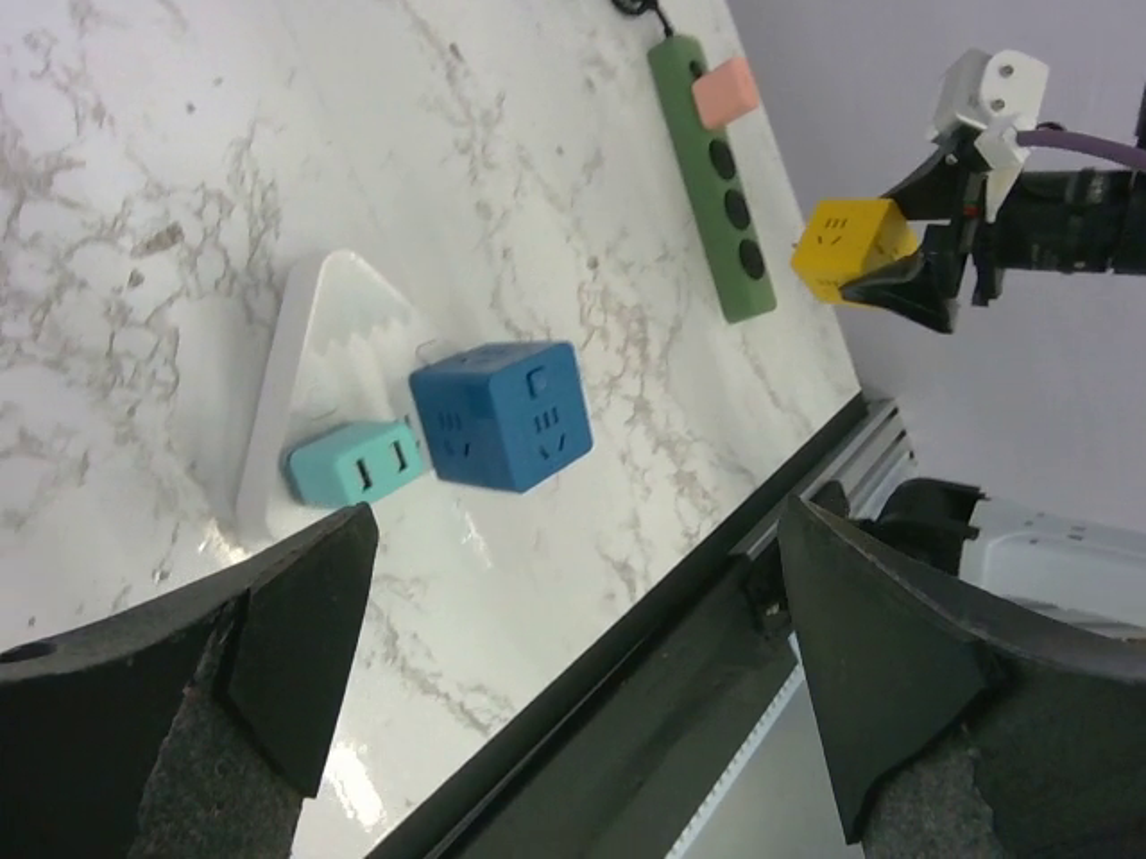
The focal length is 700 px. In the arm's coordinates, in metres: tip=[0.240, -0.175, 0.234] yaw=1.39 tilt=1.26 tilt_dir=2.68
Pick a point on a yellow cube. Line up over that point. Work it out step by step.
Yellow cube: pixel (853, 237)
Where the gripper would land: (248, 579)
Error right in the picture ≈ 0.335 m
Error up in the picture ≈ 0.245 m
Picture right, in the arm's axes = (cos(yaw), sin(yaw)) = (cos(1.39), sin(1.39)) = (0.180, 0.984)
Picture up, in the arm's axes = (-sin(yaw), cos(yaw)) = (-0.984, 0.180)
Move = error right × picture right + error up × picture up = 0.335 × (0.180, 0.984) + 0.245 × (-0.984, 0.180) = (-0.181, 0.374) m
Goal = tip + move = (0.240, -0.175) + (-0.181, 0.374) = (0.059, 0.199) m
Distance to move = √((-0.181)² + 0.374²) = 0.415 m
Lined up already (within 0.02 m)? 0.415 ≥ 0.02, so no
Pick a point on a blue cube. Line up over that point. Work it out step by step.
Blue cube: pixel (504, 412)
Where the gripper would land: (248, 579)
Error right in the picture ≈ 0.073 m
Error up in the picture ≈ 0.071 m
Picture right, in the arm's axes = (cos(yaw), sin(yaw)) = (cos(1.39), sin(1.39)) = (0.180, 0.984)
Picture up, in the arm's axes = (-sin(yaw), cos(yaw)) = (-0.984, 0.180)
Move = error right × picture right + error up × picture up = 0.073 × (0.180, 0.984) + 0.071 × (-0.984, 0.180) = (-0.057, 0.085) m
Goal = tip + move = (0.240, -0.175) + (-0.057, 0.085) = (0.183, -0.090) m
Distance to move = √((-0.057)² + 0.085²) = 0.102 m
Lined up already (within 0.02 m)? 0.102 ≥ 0.02, so no
